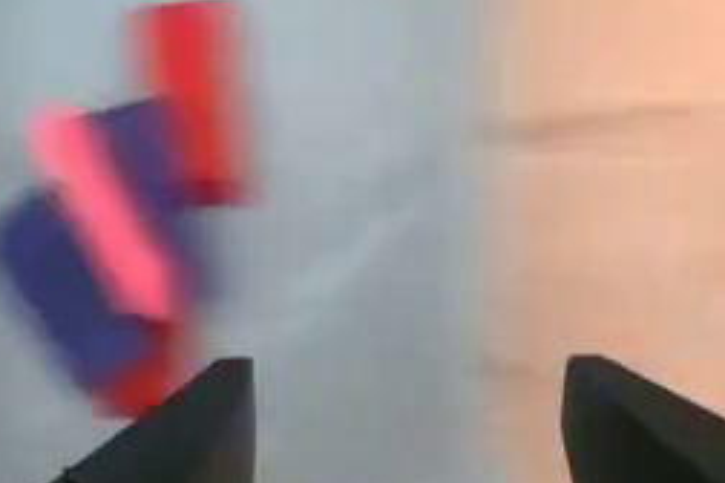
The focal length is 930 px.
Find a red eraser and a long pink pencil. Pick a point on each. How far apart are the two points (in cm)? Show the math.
Red eraser: at (185, 30), depth: about 22.3 cm
Long pink pencil: at (128, 257), depth: about 20.9 cm
Gap across the image: about 5.5 cm
Depth gap = 22.3 - 20.9 = 1.4 cm
Straight-line distance = sqrt(gap across the image^2 + depth gap^2) = sqrt(5.5^2 + 1.4^2) = 5.7 cm
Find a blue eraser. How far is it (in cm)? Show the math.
Position in the image: (96, 337)
Opposite edges: (6, 210), (124, 373)
Span in the image = sqrt((124 - 6)^2 + (373 - 210)^2) = 201 px
True span: about 4.8 cm
Depth = focal length * true span / span in the image = 930 * 4.8 / 201 = 22.2 cm
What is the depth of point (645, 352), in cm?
22.0
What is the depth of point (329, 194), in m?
0.224
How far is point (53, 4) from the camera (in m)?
0.225
